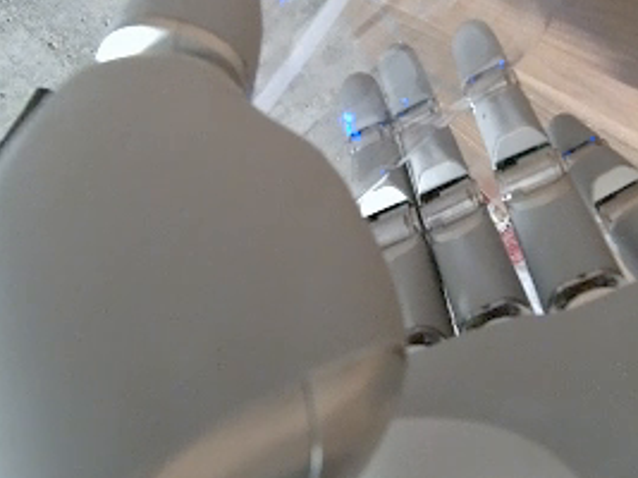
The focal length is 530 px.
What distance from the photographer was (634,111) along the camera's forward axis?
0.192 metres

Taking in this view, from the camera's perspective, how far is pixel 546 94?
25.8cm

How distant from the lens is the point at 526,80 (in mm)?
265

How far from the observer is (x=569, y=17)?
0.606 ft

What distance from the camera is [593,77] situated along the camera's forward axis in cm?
20.3

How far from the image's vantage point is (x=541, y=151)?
0.114m

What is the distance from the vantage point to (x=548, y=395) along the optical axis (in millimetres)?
59

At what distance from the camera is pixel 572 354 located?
0.200ft

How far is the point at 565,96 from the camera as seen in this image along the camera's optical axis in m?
0.238

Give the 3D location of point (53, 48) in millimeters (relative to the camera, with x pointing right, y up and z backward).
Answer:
(-281, 191, -601)
